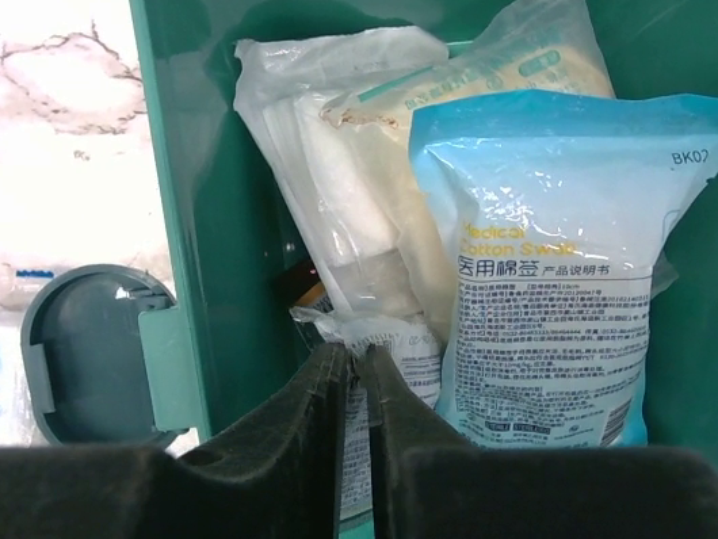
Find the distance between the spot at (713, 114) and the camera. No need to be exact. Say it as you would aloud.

One hundred thirty-seven millimetres

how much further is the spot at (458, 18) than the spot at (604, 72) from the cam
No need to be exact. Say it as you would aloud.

Thirty millimetres

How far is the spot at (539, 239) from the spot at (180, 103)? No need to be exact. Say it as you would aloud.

Ninety-eight millimetres

